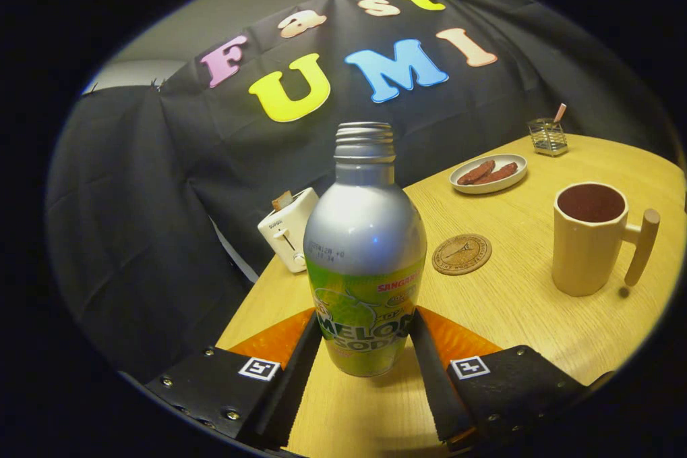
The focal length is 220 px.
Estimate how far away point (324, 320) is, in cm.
11.1
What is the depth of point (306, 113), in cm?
65.4
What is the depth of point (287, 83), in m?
0.603
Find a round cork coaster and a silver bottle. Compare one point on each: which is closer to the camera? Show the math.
Round cork coaster: at (460, 254), depth ≈ 31.4 cm
Silver bottle: at (365, 236), depth ≈ 8.5 cm
Compare the depths: 8.5 < 31.4
Closer to the camera: silver bottle
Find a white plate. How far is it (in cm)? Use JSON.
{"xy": [503, 160], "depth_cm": 48.7}
